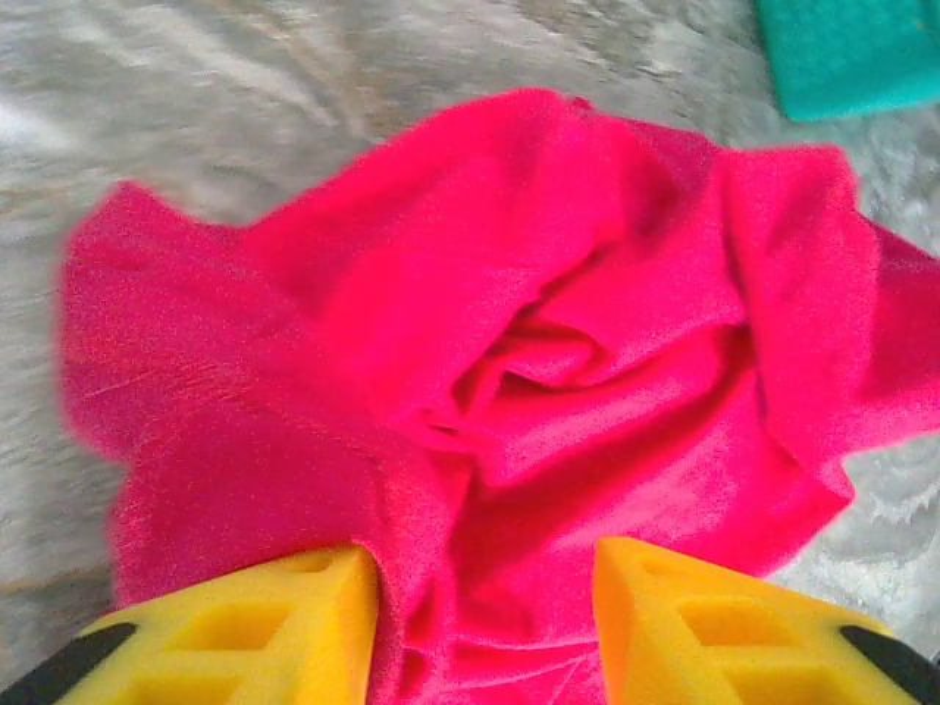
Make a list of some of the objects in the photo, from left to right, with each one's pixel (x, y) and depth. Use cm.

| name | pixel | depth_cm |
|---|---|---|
| red cloth | [523, 329] | 19.0 |
| teal plastic basket | [827, 58] | 33.6 |

